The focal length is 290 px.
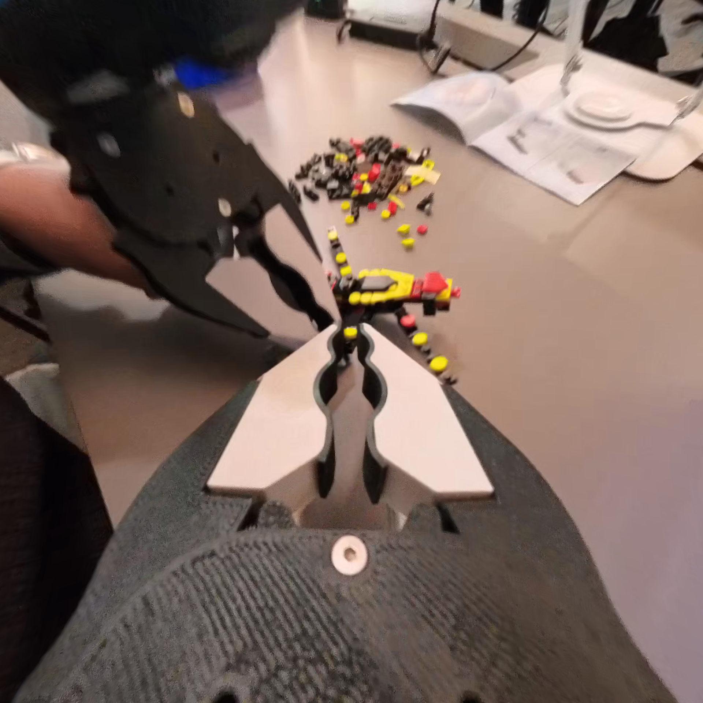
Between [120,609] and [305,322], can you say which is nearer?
[120,609]

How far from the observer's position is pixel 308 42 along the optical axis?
47.0 centimetres

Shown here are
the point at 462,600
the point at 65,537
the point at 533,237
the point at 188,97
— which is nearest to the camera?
the point at 462,600

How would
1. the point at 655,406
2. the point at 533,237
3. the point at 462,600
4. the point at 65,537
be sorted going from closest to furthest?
the point at 462,600
the point at 65,537
the point at 655,406
the point at 533,237

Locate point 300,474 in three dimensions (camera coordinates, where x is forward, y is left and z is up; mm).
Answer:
(68, 12, -28)

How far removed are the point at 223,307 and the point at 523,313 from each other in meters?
0.21

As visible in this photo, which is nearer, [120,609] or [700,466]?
[120,609]

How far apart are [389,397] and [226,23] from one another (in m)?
0.10

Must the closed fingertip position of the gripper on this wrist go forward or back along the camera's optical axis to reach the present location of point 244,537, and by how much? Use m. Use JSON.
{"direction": "back", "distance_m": 0.101}

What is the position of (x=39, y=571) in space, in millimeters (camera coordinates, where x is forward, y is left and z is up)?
(138, 146, -103)

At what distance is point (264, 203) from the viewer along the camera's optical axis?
0.16m

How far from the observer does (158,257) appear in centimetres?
12.2

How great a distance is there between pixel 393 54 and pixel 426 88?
0.14 meters

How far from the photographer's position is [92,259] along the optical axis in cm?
14.8

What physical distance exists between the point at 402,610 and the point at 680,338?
0.948 ft

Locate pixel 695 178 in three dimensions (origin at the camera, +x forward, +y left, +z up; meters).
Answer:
(0.296, -0.346, 0.174)

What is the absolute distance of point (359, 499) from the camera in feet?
0.55

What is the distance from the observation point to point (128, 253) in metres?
0.12

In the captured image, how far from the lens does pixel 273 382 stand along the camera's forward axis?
0.09 meters

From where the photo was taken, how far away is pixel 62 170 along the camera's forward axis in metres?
0.14

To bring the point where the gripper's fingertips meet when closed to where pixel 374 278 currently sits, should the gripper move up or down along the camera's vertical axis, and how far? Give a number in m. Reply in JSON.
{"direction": "up", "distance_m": 0.035}

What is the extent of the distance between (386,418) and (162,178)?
0.13m

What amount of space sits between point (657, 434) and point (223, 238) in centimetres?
28.1

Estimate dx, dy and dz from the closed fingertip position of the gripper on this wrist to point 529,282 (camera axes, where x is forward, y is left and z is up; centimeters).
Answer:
(8.6, -14.4, 4.1)

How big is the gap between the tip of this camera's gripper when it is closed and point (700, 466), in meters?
0.22

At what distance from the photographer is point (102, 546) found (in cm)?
16.5

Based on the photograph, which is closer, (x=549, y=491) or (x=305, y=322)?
(x=549, y=491)
